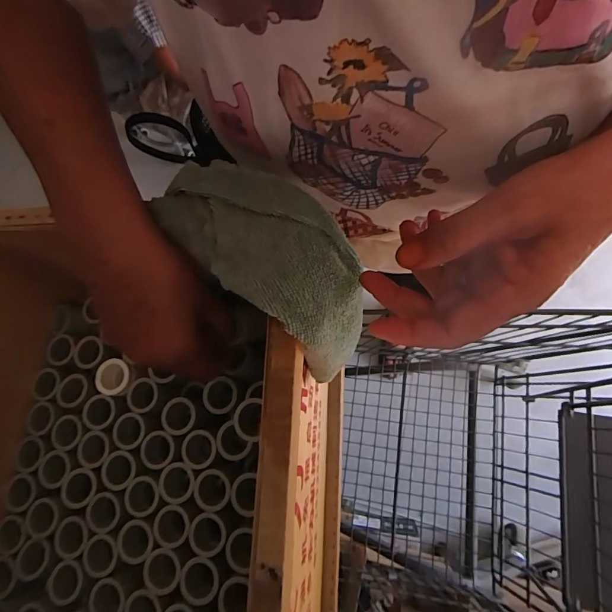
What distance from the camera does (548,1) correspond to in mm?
129

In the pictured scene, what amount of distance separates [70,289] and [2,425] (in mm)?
141

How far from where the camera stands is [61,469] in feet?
1.129

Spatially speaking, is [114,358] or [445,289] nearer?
[445,289]

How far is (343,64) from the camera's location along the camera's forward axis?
6.86 inches

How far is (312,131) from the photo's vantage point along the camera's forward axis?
215mm

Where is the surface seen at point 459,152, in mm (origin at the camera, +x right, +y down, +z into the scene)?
(78, -78, 193)

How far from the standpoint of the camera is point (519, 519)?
2.171ft

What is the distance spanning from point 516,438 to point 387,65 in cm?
72.8

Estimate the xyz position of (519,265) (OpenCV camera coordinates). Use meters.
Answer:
(0.100, -0.019, 0.177)

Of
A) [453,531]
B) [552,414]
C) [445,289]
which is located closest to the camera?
[445,289]

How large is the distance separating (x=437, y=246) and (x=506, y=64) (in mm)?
78

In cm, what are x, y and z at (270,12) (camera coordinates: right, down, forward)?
(-1.6, -12.7, 16.4)

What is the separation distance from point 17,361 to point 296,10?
1.238 feet

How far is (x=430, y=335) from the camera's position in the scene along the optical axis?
0.203 meters

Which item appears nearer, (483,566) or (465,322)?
(465,322)

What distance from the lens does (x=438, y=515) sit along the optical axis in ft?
2.383

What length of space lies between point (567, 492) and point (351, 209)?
464 millimetres

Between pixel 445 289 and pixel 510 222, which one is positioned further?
pixel 445 289

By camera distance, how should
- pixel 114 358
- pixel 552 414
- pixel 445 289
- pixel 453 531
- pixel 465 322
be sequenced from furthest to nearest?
pixel 453 531
pixel 552 414
pixel 114 358
pixel 445 289
pixel 465 322

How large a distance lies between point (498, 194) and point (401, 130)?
0.059m

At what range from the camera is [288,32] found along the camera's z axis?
16.9cm

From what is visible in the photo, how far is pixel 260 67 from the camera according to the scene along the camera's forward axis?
0.624 feet
